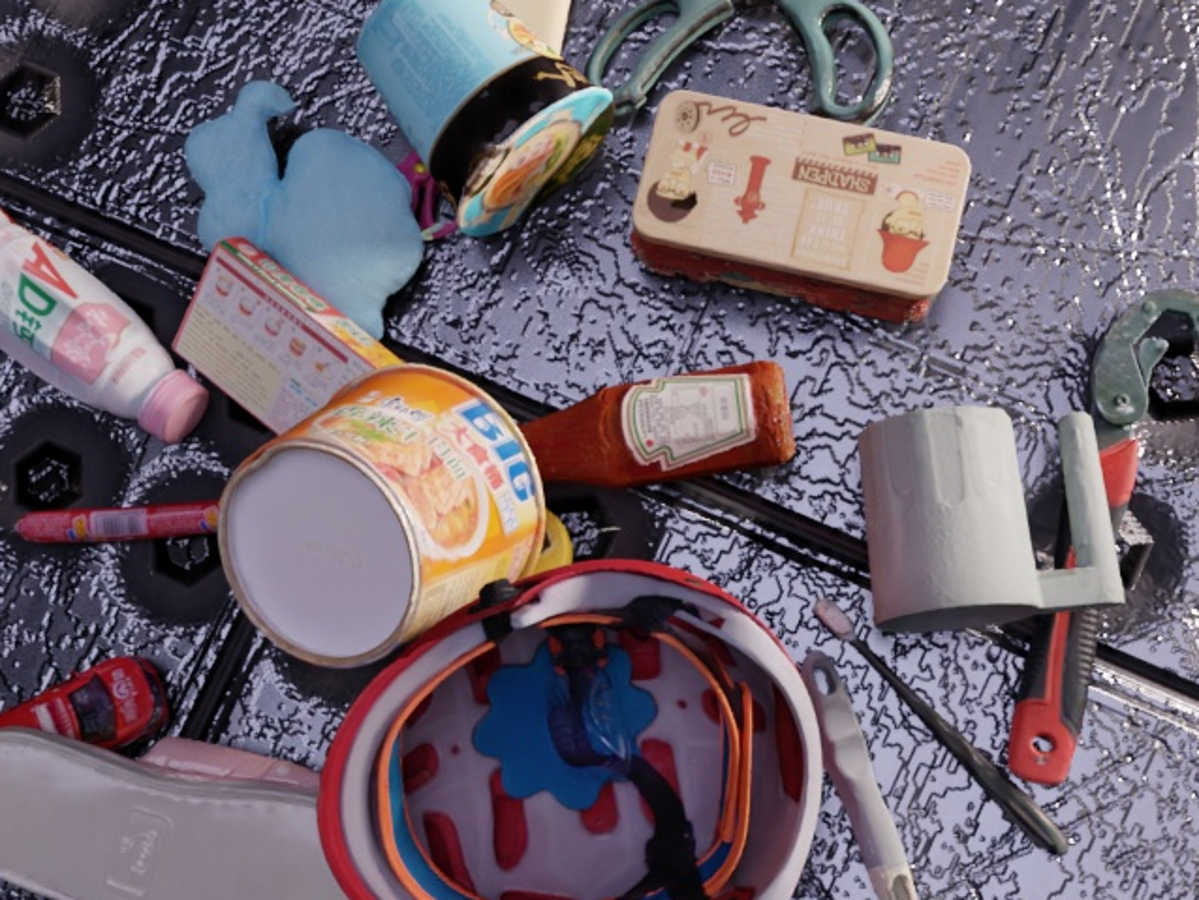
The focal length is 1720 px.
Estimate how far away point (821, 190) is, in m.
0.896
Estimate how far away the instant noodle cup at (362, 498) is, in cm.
89.7
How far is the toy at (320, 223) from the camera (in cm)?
99.4
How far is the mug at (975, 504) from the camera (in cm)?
88.3
